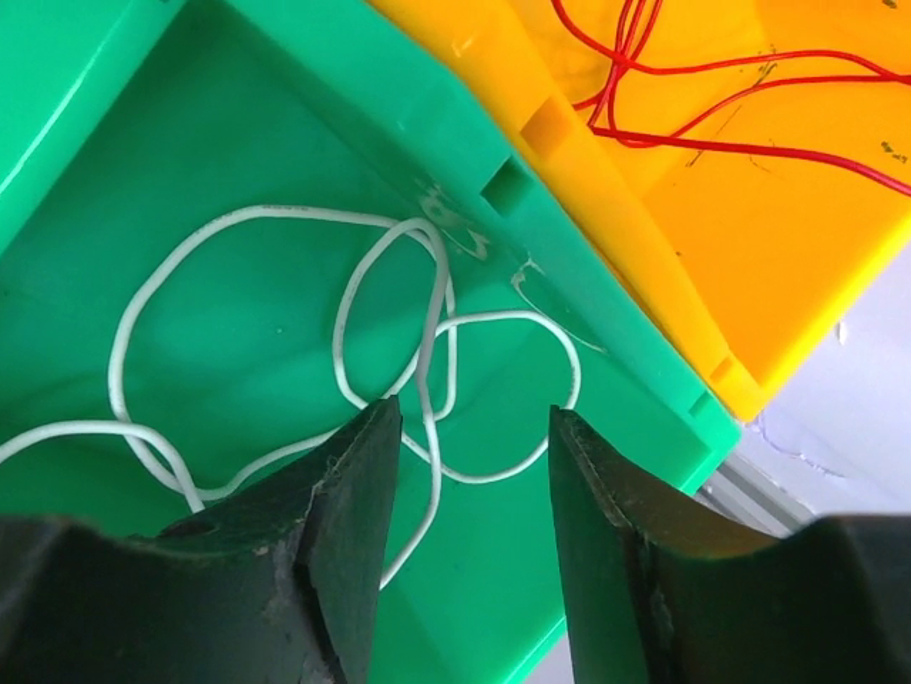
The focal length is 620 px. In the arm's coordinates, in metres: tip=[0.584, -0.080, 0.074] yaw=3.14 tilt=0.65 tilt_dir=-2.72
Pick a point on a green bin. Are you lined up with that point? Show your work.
Green bin: pixel (104, 185)
Where the gripper would land if it went straight down: (377, 318)
Gap right in the image ≈ -0.056 m
Gap up in the image ≈ 0.053 m
Image right, in the arm's axes = (cos(yaw), sin(yaw)) = (cos(3.14), sin(3.14)) = (-1.000, 0.002)
Image up, in the arm's axes = (-sin(yaw), cos(yaw)) = (-0.002, -1.000)
Move = gap right * image right + gap up * image up = -0.056 * (-1.000, 0.002) + 0.053 * (-0.002, -1.000) = (0.056, -0.053) m
Goal = tip + move = (0.584, -0.080) + (0.056, -0.053) = (0.640, -0.133) m
Distance to move = sqrt(0.056^2 + (-0.053)^2) = 0.077 m
Lined up (within 0.02 m)? 0.077 >= 0.02, so no
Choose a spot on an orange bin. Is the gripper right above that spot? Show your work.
Orange bin: pixel (787, 157)
Where the gripper would land if it went straight down: (377, 318)
Gap right in the image ≈ 0.107 m
Gap up in the image ≈ 0.043 m
Image right, in the arm's axes = (cos(yaw), sin(yaw)) = (cos(3.14), sin(3.14)) = (-1.000, 0.002)
Image up, in the arm's axes = (-sin(yaw), cos(yaw)) = (-0.002, -1.000)
Move = gap right * image right + gap up * image up = 0.107 * (-1.000, 0.002) + 0.043 * (-0.002, -1.000) = (-0.107, -0.043) m
Goal = tip + move = (0.584, -0.080) + (-0.107, -0.043) = (0.477, -0.123) m
Distance to move = sqrt((-0.107)^2 + (-0.043)^2) = 0.115 m
Lined up (within 0.02 m)? 0.115 >= 0.02, so no
